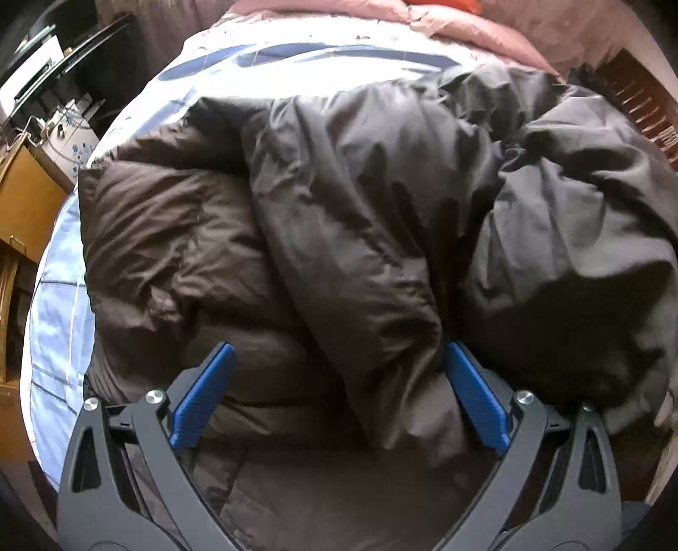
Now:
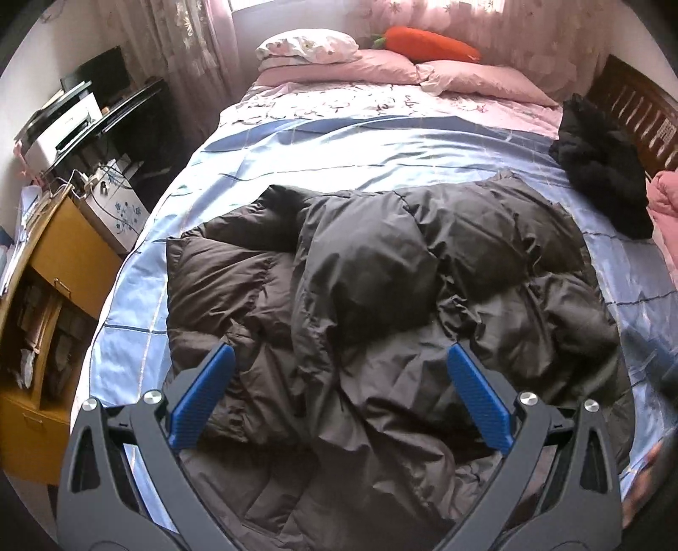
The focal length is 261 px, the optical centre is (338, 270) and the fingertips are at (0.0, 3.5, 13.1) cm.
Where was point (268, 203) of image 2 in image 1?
[196, 121]
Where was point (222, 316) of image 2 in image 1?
[142, 281]
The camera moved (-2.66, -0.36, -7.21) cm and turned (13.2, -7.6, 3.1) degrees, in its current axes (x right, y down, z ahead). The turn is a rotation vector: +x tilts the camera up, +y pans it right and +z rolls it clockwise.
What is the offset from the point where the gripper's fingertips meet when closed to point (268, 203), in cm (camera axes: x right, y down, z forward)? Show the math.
Match in image 1: (196, 121)
Lens distortion: too large to triangulate
Estimated depth ≈ 27.7 cm
Right of the camera ≈ -7.8 cm
Down from the camera ≈ -7.4 cm
From the fingertips = (right, down, depth) − fingertips = (-7.8, -7.4, 27.7) − (0.0, 3.5, 13.1) = (-7.8, -10.9, 14.6) cm
Is that point where the fingertips would close? no
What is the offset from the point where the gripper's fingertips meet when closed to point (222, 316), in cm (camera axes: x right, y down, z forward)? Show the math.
Match in image 1: (142, 281)
Lens distortion: too large to triangulate
Estimated depth ≈ 22.5 cm
Right of the camera ≈ -10.9 cm
Down from the camera ≈ 4.4 cm
From the fingertips = (right, down, depth) − fingertips = (-10.9, 4.4, 22.5) − (0.0, 3.5, 13.1) = (-10.9, 0.9, 9.4) cm
Is that point where the fingertips would close? no
